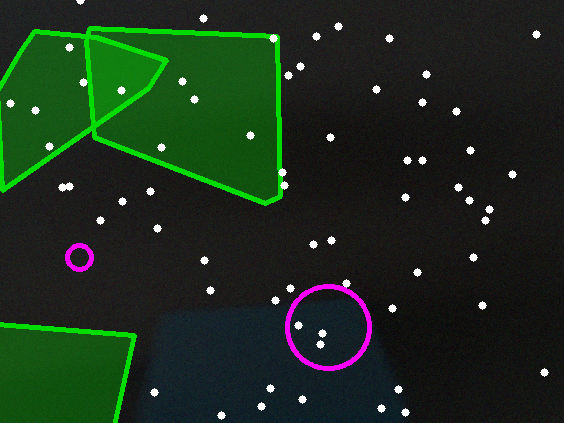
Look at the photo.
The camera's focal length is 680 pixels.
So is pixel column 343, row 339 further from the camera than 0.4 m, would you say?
No.
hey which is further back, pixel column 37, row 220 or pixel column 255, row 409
Pixel column 37, row 220.
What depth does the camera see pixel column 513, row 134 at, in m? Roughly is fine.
0.19 m.
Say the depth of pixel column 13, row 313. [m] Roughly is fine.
0.19 m.
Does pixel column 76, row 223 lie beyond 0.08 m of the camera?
Yes.
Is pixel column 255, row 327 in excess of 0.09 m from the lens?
Yes.
